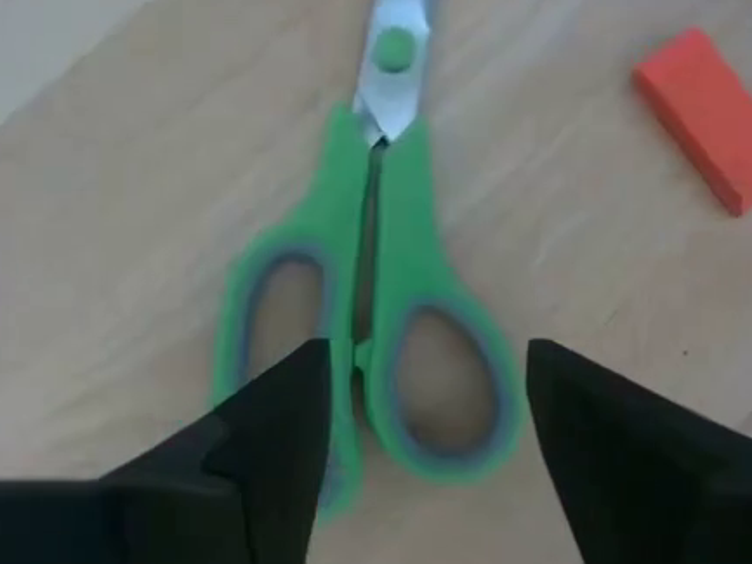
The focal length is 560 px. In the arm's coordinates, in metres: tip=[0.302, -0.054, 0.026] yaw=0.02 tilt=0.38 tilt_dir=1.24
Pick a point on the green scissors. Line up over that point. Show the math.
Green scissors: pixel (407, 250)
Where the gripper would land: (409, 350)
Offset right in the picture ~ -0.001 m
Offset up in the picture ~ 0.024 m
Picture right, in the arm's axes = (cos(yaw), sin(yaw)) = (cos(0.02), sin(0.02)) = (1.000, 0.020)
Picture up, in the arm's axes = (-sin(yaw), cos(yaw)) = (-0.020, 1.000)
Move = offset right * picture right + offset up * picture up = -0.001 * (1.000, 0.020) + 0.024 * (-0.020, 1.000) = (-0.001, 0.024) m
Goal = tip + move = (0.302, -0.054) + (-0.001, 0.024) = (0.301, -0.030) m
Length of the move = sqrt((-0.001)**2 + 0.024**2) = 0.024 m
Lined up before moving (within 0.02 m)? 0.024 >= 0.02, so no
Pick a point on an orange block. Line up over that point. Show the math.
Orange block: pixel (711, 120)
Where the gripper would land: (409, 350)
Offset right in the picture ~ 0.080 m
Offset up in the picture ~ 0.058 m
Picture right, in the arm's axes = (cos(yaw), sin(yaw)) = (cos(0.02), sin(0.02)) = (1.000, 0.020)
Picture up, in the arm's axes = (-sin(yaw), cos(yaw)) = (-0.020, 1.000)
Move = offset right * picture right + offset up * picture up = 0.080 * (1.000, 0.020) + 0.058 * (-0.020, 1.000) = (0.079, 0.060) m
Goal = tip + move = (0.302, -0.054) + (0.079, 0.060) = (0.381, 0.006) m
Length of the move = sqrt(0.079**2 + 0.060**2) = 0.099 m
Lined up before moving (within 0.02 m)? 0.099 >= 0.02, so no
